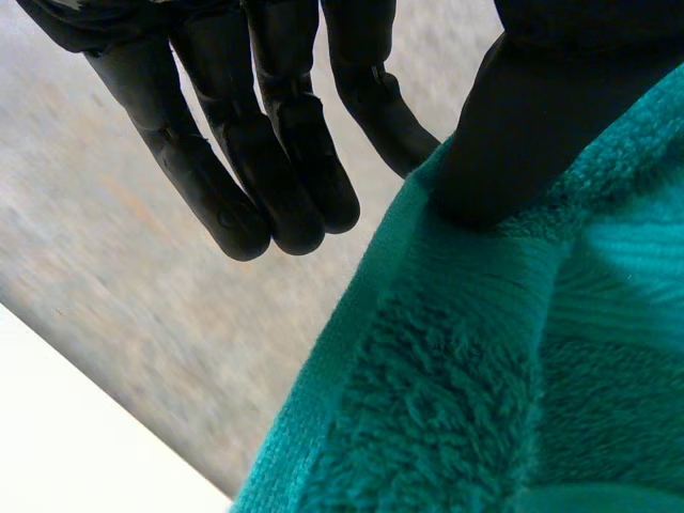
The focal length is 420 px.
Input: how far away is the surface at (134,487) from the camera in this shot
Round it.
Output: About 53cm
Input: how far away is the surface at (4,196) from the camera in this shot
Round it.
Output: About 51cm
Input: how far away is the surface at (378,190) from the camera in this shot
Round it.
Output: About 61cm
Input: how far away is the surface at (30,466) from the camera in this shot
Round it.
Output: About 48cm
Input: how far away is the surface at (117,455) from the camera in this shot
Round it.
Output: About 54cm
